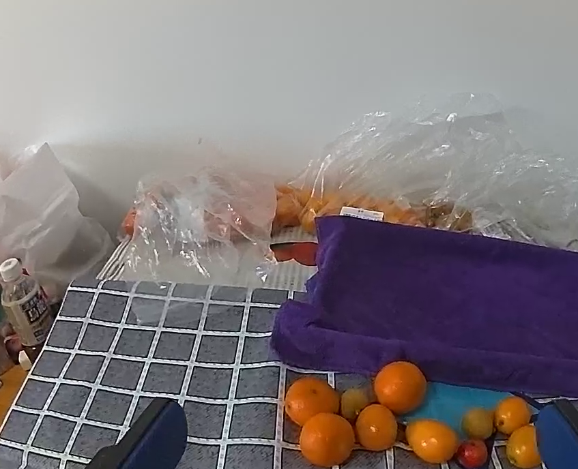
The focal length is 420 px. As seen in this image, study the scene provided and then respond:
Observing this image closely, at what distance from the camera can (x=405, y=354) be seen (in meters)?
0.324

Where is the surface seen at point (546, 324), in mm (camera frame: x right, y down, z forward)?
(272, 93, 378)

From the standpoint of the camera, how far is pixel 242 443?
0.936ft

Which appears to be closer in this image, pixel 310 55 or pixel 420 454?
pixel 420 454

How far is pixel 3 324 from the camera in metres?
0.606

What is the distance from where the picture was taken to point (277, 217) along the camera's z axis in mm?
571

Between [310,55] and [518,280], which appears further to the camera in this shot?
[310,55]

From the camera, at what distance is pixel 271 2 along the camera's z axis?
0.521 metres

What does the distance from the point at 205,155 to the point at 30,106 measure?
1.163 feet

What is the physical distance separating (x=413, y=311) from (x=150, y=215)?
316 mm

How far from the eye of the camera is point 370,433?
0.890 feet

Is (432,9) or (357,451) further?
(432,9)

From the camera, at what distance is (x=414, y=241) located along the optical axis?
0.490 meters

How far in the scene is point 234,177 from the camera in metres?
0.548

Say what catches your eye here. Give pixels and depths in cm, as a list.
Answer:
- small red fruit [472, 453]: 25.0 cm
- bottle [25, 303]: 46.1 cm
- purple cloth-covered tray [472, 307]: 41.1 cm

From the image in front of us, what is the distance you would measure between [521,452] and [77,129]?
2.433ft

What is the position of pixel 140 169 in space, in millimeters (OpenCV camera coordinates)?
(-245, -109, 655)

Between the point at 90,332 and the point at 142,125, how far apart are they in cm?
35.5
